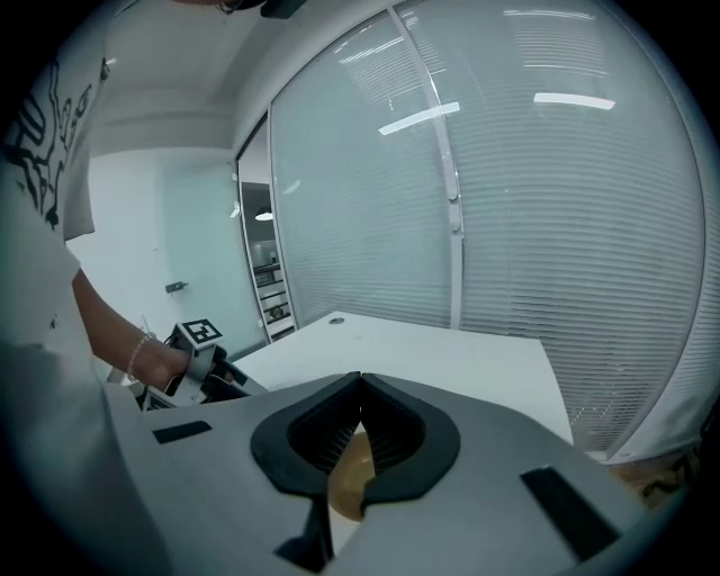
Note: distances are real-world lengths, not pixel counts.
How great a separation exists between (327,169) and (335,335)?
0.792m

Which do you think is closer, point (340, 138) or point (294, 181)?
point (340, 138)

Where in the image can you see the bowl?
(349, 479)

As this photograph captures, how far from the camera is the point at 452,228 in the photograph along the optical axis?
505 millimetres

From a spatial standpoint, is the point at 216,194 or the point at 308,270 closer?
the point at 308,270

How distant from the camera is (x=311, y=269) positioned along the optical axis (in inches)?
40.27

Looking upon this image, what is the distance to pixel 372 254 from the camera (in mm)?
733

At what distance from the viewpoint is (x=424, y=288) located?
0.629m

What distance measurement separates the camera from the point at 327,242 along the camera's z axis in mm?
878

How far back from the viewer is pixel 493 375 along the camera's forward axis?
28.4 centimetres

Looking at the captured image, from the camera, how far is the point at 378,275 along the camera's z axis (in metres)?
0.740

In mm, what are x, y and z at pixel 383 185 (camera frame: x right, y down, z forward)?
(90, -408, 622)

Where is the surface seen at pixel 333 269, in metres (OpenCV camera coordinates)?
(-0.146, -0.090, 0.900)

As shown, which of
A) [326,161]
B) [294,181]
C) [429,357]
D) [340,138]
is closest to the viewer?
[429,357]

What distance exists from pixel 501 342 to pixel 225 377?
62.2 centimetres

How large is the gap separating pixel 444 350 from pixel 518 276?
33.9 centimetres

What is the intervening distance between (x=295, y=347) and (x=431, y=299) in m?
0.520

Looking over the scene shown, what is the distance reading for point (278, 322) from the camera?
245.3 cm
